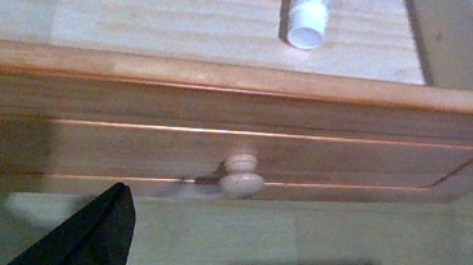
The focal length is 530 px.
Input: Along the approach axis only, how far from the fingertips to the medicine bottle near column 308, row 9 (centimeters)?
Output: 30.3 centimeters
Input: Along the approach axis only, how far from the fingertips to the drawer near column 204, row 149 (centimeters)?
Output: 15.9 centimeters
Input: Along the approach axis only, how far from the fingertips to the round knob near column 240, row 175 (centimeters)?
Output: 17.0 centimeters
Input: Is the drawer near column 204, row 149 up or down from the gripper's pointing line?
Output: down
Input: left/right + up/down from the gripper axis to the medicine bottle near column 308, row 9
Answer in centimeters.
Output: right 0.2 centimeters / down 7.5 centimeters
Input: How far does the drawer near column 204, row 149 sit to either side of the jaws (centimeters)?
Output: left 5.8 centimeters
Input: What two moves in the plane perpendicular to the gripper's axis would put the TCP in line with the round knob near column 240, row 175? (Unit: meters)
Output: left 0.041 meters / down 0.127 meters
